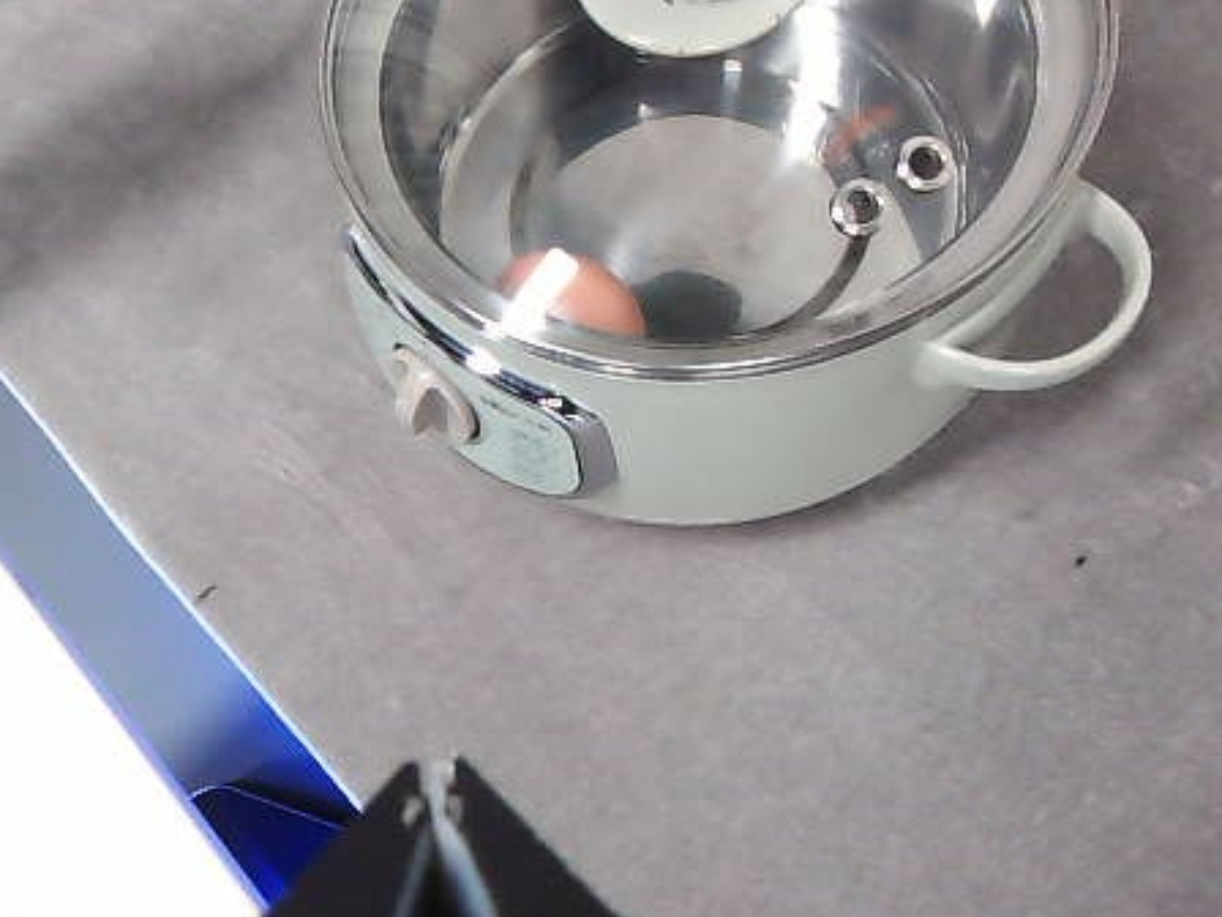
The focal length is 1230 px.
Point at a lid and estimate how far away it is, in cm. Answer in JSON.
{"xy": [716, 124], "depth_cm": 48.3}
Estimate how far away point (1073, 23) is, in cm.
36.4
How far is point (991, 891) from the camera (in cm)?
41.3
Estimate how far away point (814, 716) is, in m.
0.441
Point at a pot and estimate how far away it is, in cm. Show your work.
Location: (743, 438)
Edge pixels: (347, 216), (1133, 216)
Span in the image = 1133 - 347 = 786 px
Physical span: about 23.0 cm
Depth = focal length * physical span / span in the image = 1230 * 23.0 / 786 = 36.0 cm
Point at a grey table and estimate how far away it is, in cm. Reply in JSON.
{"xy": [855, 751], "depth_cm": 43.5}
